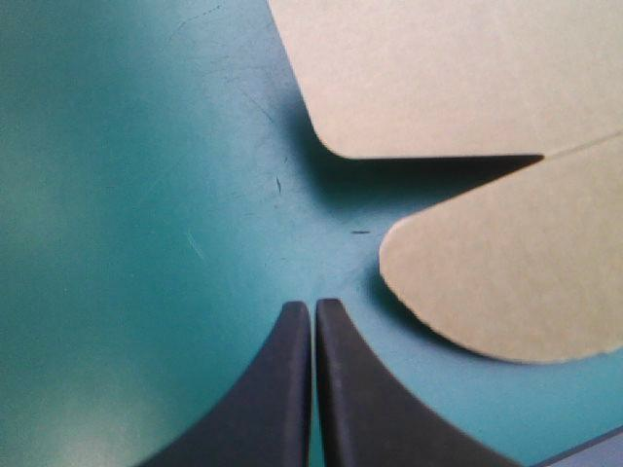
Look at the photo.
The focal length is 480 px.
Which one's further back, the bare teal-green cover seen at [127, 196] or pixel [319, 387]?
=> the bare teal-green cover seen at [127, 196]
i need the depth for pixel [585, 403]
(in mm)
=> 223 mm
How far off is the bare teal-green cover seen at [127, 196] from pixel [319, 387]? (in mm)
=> 186 mm
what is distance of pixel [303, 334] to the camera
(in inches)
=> 3.8 in
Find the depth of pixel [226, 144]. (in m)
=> 0.265 m
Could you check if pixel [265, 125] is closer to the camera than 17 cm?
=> nope
